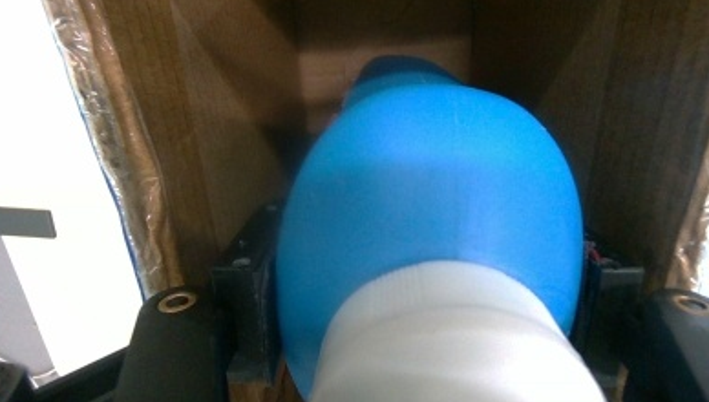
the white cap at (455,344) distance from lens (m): 0.048
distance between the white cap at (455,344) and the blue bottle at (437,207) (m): 0.023
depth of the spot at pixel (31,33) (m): 0.233
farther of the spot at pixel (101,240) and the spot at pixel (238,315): spot at pixel (101,240)
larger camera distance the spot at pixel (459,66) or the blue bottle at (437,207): spot at pixel (459,66)
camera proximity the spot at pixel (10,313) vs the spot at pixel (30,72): spot at pixel (30,72)
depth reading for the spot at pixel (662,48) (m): 0.081
